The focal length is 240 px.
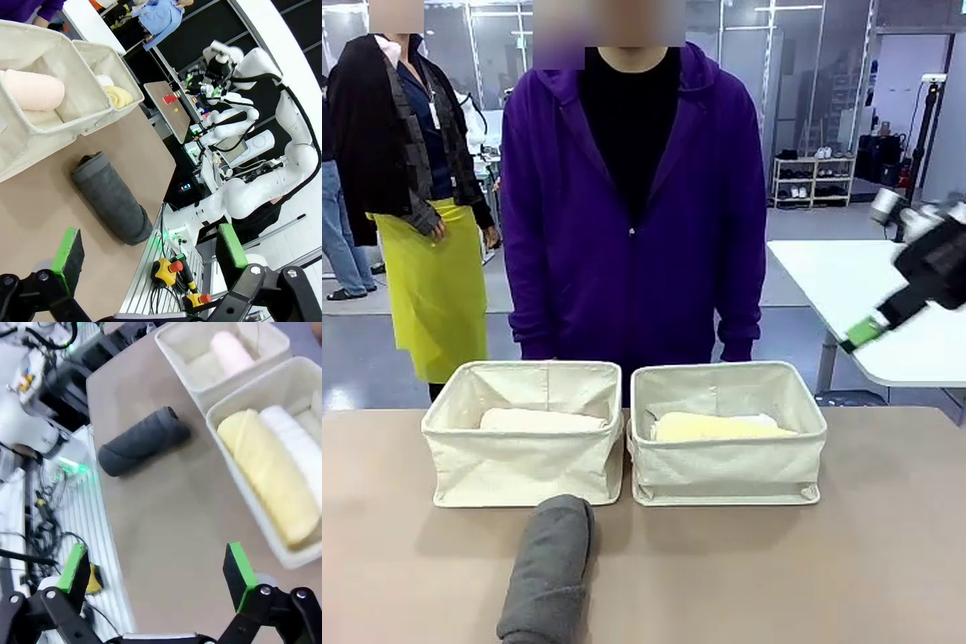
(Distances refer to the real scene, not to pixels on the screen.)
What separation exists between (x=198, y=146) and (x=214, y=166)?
587 mm

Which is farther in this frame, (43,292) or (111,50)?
(111,50)

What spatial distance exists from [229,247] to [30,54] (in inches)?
20.22

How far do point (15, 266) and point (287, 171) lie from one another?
2.895 feet

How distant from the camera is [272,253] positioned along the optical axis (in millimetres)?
2746

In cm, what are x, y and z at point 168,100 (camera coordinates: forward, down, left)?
(221.3, -56.2, -6.9)

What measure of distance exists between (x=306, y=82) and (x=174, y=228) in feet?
13.849

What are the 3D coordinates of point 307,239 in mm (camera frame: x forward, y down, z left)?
(2580, 977, -1865)

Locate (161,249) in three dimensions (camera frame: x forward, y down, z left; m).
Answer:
(0.932, 0.355, -0.007)

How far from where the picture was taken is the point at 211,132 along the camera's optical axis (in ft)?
6.840

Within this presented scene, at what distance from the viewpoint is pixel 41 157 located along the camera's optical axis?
421 mm

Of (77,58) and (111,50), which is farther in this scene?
(111,50)

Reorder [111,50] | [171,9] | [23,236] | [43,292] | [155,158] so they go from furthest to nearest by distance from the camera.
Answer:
[171,9] → [155,158] → [111,50] → [23,236] → [43,292]

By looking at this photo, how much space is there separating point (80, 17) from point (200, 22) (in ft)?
12.303

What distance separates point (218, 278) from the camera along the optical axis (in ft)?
3.828

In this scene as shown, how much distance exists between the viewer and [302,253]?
96.74 inches

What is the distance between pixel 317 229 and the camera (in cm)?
262.5

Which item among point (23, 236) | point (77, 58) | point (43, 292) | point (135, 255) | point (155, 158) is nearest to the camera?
point (43, 292)

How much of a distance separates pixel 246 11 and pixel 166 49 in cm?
173.0

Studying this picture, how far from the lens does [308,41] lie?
11.726 feet

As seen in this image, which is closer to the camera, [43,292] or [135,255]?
[43,292]

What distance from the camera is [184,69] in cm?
446.6

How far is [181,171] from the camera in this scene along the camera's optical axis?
84.48 inches
